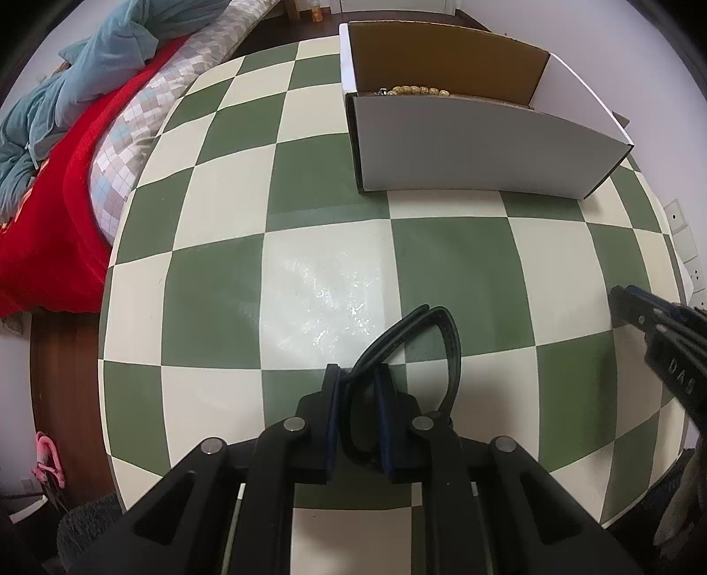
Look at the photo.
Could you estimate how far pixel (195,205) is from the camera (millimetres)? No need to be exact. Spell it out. One hundred sixty-six millimetres.
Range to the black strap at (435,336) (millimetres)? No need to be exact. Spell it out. One hundred thirty-two millimetres.
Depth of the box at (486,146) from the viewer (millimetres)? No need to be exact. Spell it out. One hundred twelve millimetres.
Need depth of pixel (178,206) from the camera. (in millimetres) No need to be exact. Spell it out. One hundred sixty-eight millimetres.
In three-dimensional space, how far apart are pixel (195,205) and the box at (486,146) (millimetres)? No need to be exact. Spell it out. One hundred ninety-four millimetres.
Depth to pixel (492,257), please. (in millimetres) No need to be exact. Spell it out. One hundred forty millimetres.
